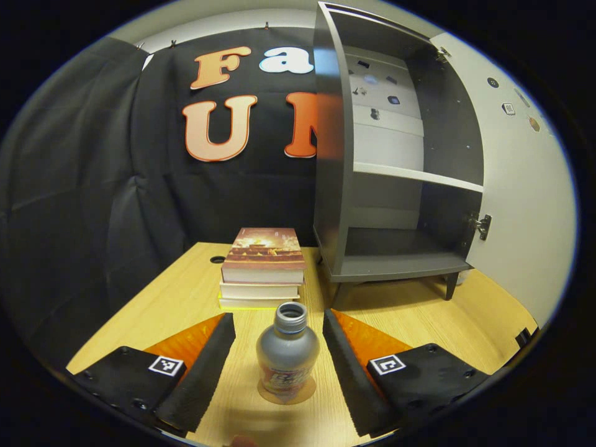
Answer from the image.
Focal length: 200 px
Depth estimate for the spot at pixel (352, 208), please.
About 57.8 centimeters.
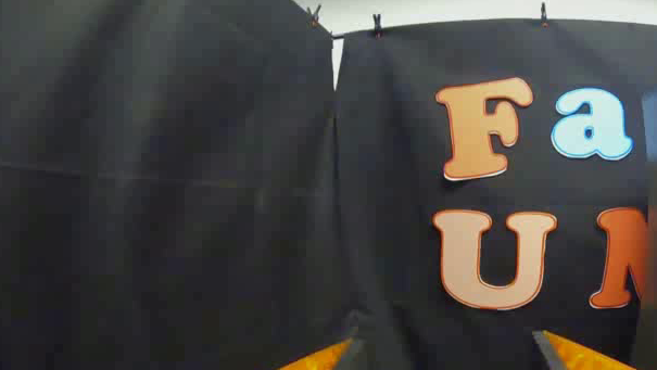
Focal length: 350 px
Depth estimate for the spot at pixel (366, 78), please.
About 110.6 centimeters.
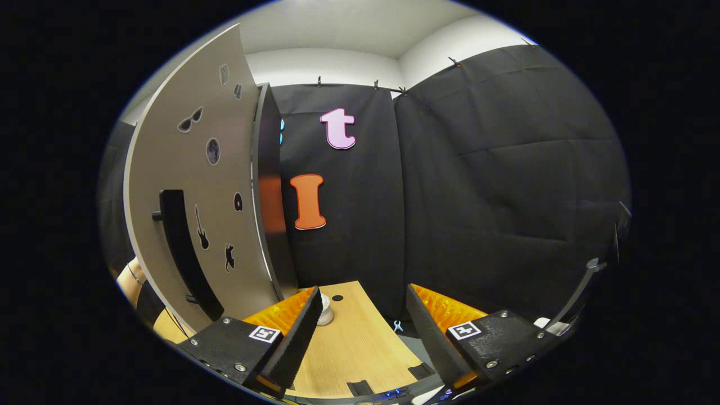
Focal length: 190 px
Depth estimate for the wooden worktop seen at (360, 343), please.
About 14.6 centimeters.
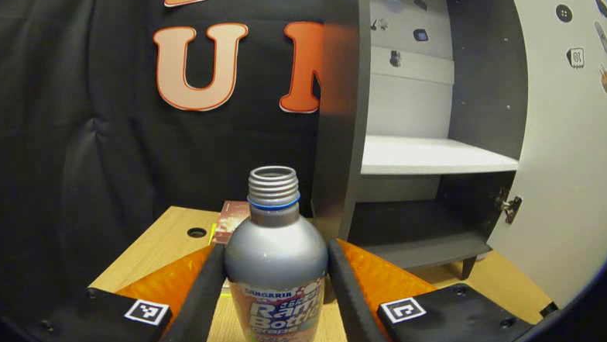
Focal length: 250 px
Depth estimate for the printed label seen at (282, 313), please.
About 12.6 centimeters.
